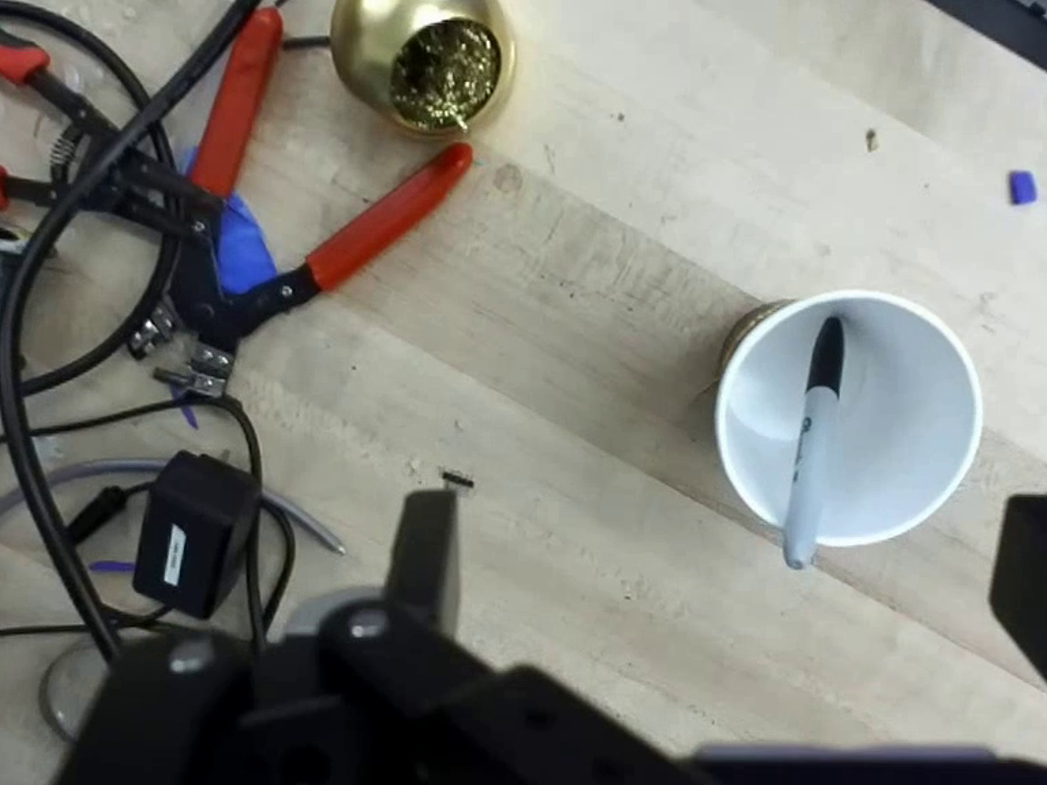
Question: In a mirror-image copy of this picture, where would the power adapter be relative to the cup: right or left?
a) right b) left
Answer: a

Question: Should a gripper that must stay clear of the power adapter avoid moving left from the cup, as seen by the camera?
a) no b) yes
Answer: b

